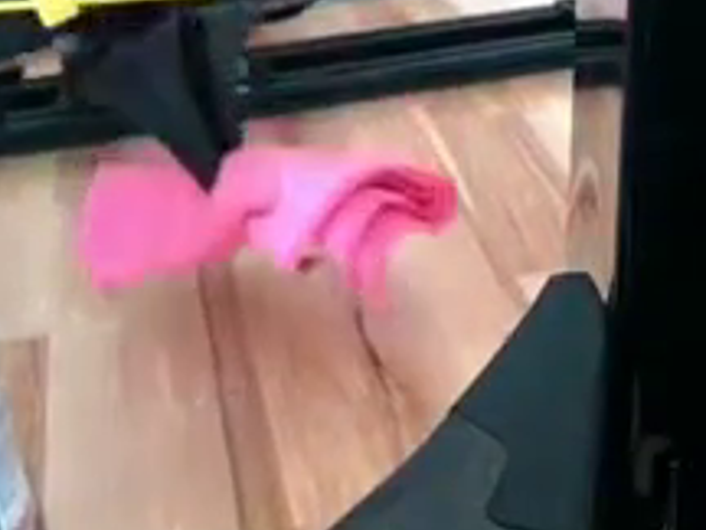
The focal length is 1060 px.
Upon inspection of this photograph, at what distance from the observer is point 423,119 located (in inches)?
27.34

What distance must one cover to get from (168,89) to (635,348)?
426 mm

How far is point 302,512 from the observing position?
0.430 m

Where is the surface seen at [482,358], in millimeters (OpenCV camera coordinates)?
(61, 42, 492)

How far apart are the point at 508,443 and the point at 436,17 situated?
2.524 ft

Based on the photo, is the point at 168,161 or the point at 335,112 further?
the point at 335,112

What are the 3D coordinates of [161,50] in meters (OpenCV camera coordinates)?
(-0.082, -0.096, 0.486)

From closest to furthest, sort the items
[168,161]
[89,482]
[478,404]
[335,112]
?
1. [478,404]
2. [89,482]
3. [168,161]
4. [335,112]

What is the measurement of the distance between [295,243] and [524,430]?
0.405 meters

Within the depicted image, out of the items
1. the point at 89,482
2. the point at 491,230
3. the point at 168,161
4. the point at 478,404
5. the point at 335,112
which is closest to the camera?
the point at 478,404

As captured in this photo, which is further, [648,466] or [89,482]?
[89,482]

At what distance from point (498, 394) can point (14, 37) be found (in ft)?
1.377

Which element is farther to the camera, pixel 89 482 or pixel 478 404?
pixel 89 482

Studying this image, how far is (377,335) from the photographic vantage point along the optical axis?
1.686ft

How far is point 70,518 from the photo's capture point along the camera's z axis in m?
0.442

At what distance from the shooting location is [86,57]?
0.477 meters

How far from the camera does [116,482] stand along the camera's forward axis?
0.456m

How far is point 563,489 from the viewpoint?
64 millimetres

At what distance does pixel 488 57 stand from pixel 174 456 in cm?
38.4

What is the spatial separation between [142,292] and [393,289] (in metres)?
0.125

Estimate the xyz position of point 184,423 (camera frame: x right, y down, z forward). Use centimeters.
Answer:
(-6.7, 6.5, 48.0)

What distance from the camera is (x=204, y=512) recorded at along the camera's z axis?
0.437 meters

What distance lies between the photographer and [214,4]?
0.502 metres
